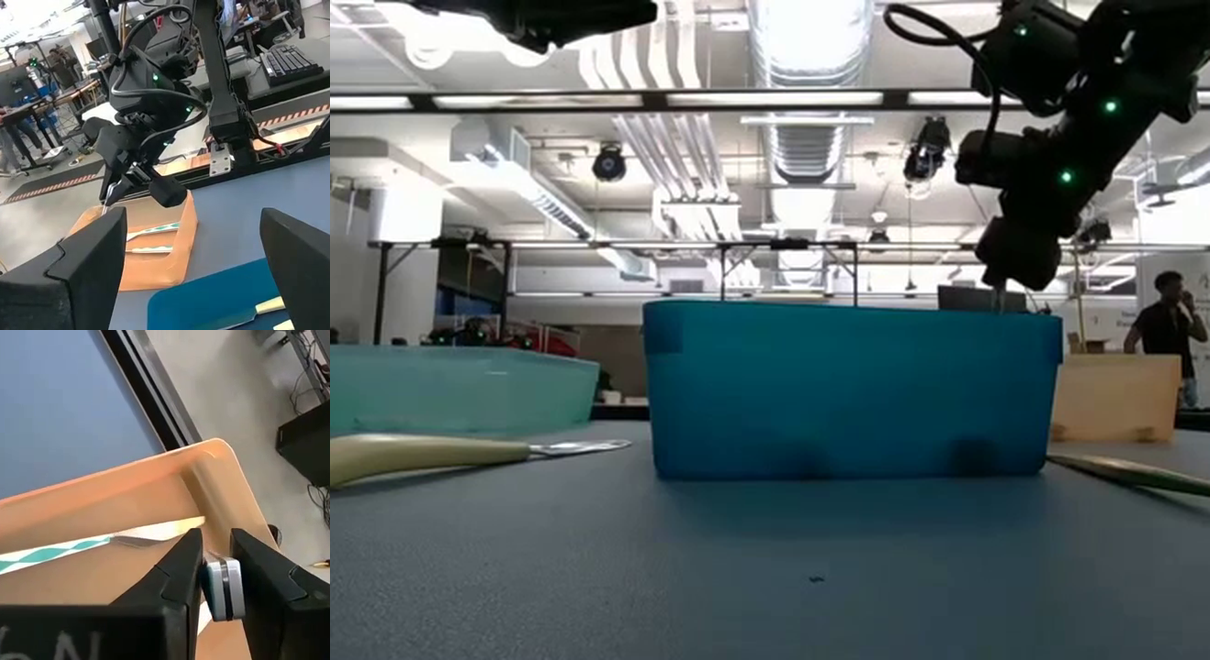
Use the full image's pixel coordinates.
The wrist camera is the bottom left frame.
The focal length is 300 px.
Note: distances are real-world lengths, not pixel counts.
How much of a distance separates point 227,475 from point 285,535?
187.9 cm

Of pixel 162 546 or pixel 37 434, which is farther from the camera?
pixel 162 546

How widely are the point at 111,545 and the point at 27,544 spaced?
0.062m

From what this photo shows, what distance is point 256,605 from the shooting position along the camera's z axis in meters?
0.078

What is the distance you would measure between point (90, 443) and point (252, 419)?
208.8 cm

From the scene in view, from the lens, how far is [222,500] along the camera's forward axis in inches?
11.32

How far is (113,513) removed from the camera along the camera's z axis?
0.845ft

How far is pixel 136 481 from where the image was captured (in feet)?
0.861

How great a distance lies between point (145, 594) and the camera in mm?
62

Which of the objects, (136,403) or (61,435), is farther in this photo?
(136,403)

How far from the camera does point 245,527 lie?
282mm

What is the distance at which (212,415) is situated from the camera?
6.171 ft

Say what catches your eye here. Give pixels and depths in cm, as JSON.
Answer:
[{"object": "silvery pale-blue utensil", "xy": [221, 589], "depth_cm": 7.8}]

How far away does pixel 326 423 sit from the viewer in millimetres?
1932

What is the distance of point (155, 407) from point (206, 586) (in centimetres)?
25.9

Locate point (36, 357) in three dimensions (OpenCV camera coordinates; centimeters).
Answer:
(-10.9, -11.8, 26.4)

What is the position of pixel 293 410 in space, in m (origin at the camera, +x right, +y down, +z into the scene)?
(1.192, -0.786, 2.648)
